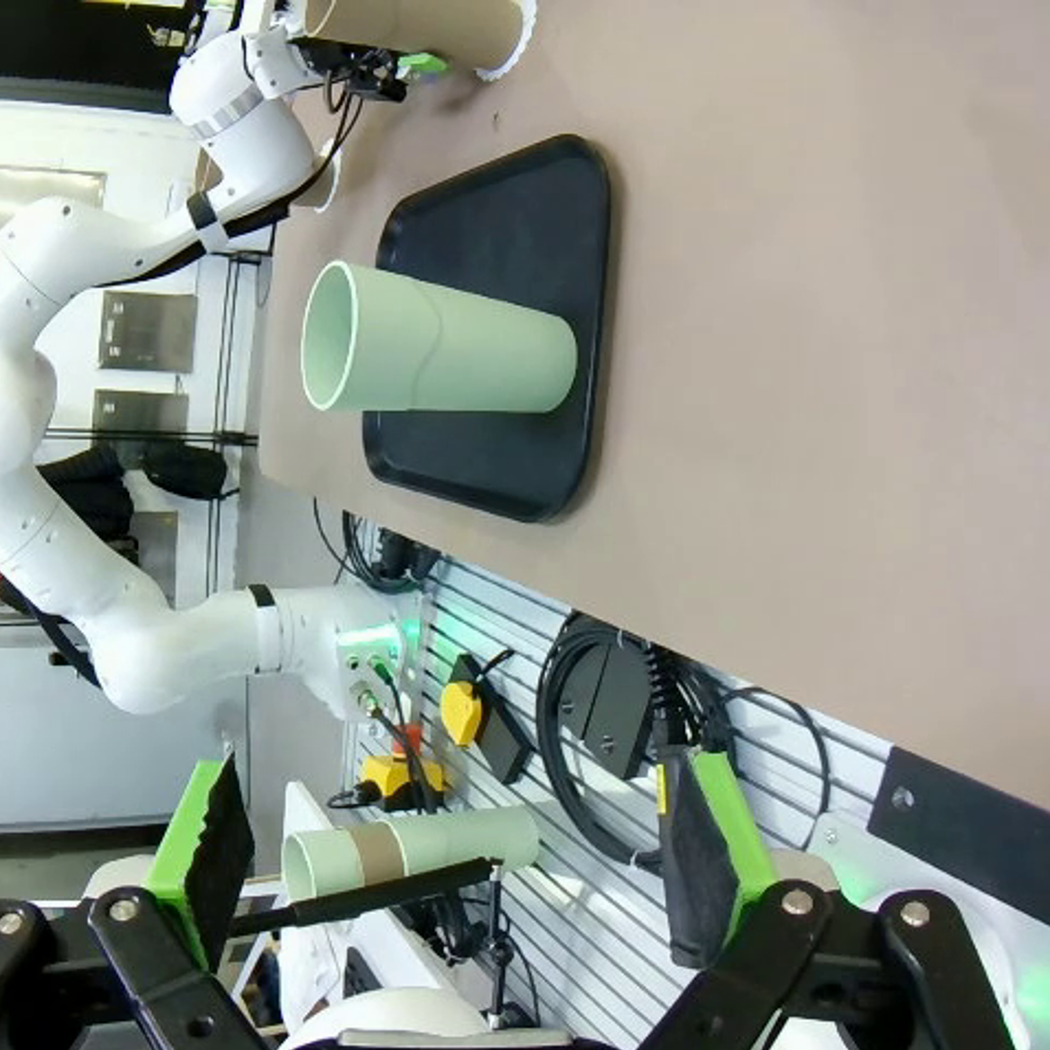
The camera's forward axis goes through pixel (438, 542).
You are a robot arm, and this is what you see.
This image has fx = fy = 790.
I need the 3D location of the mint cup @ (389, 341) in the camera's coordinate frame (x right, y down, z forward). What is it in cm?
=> [-2.7, -11.3, 42.0]
